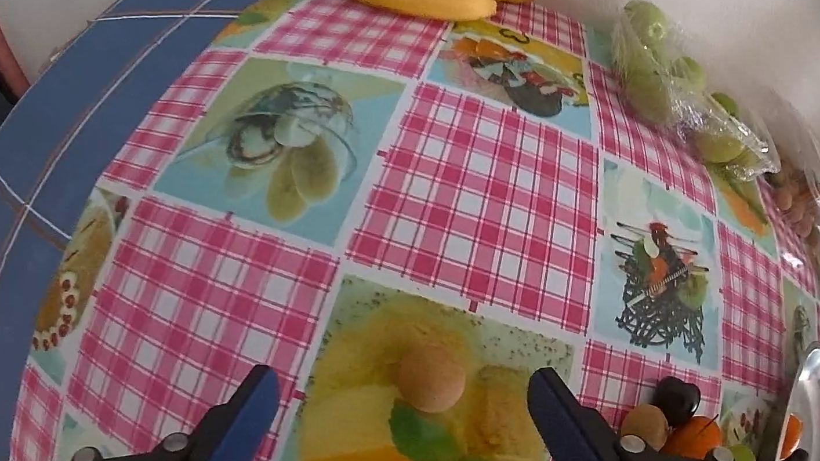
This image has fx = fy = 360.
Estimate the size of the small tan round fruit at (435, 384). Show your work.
Physical size ≈ 2.7 cm
Opposite edges: (406, 353), (454, 404)
Size in the image = √((454 - 406)² + (404 - 353)²) = 70 px
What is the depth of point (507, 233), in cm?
17.2
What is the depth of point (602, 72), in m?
0.24
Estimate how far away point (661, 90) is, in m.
0.18
